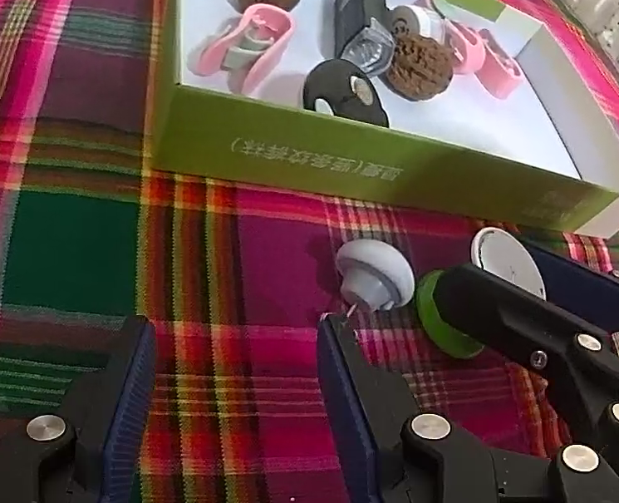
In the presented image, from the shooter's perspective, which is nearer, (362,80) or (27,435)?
(27,435)

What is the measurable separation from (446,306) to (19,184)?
0.131 m

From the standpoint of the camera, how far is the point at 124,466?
3.09 inches

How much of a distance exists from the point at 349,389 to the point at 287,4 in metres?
0.177

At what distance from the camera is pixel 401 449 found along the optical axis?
7.9cm

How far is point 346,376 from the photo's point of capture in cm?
9.9

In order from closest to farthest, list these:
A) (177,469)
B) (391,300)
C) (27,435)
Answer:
(27,435), (177,469), (391,300)

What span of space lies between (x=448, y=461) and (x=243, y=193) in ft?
0.367

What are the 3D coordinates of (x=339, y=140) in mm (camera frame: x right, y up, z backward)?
(9, 33, -152)

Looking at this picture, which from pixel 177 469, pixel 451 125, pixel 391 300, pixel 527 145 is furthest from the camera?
pixel 527 145

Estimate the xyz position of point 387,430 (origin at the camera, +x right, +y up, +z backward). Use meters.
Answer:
(0.014, -0.030, -0.083)

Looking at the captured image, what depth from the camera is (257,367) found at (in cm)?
13.7

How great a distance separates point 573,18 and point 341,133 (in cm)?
51.1

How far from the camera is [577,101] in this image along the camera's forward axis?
272mm

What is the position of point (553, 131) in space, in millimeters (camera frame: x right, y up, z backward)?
(153, 69, -286)

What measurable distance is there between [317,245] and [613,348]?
0.097m

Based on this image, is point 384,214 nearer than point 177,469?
No

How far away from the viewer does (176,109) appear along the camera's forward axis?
0.131 meters

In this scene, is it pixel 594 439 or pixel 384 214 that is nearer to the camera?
pixel 594 439

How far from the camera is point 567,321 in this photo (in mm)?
123

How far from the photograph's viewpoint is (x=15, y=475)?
0.208 ft

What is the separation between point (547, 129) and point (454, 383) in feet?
0.638

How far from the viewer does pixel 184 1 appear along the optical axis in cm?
20.3
